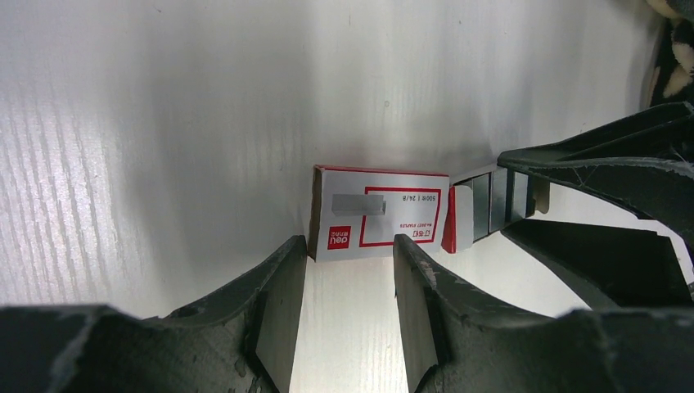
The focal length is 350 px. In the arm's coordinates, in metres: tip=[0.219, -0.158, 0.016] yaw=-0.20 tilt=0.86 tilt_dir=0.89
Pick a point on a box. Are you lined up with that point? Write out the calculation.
Box: at (374, 204)
Going straight down, the gripper lands at: (345, 240)
Gap right in the picture ≈ 0.013 m
Gap up in the picture ≈ 0.015 m
Picture right, in the arm's axes = (cos(yaw), sin(yaw)) = (cos(-0.20), sin(-0.20)) = (0.980, -0.199)
Picture up, in the arm's axes = (-sin(yaw), cos(yaw)) = (0.199, 0.980)
Move = gap right * picture right + gap up * picture up = 0.013 * (0.980, -0.199) + 0.015 * (0.199, 0.980) = (0.016, 0.012) m
Goal = tip + move = (0.219, -0.158) + (0.016, 0.012) = (0.235, -0.146) m
Distance to move = sqrt(0.016^2 + 0.012^2) = 0.02000 m
Lined up (within 0.02 m)? 0.02000 >= 0.02, so no
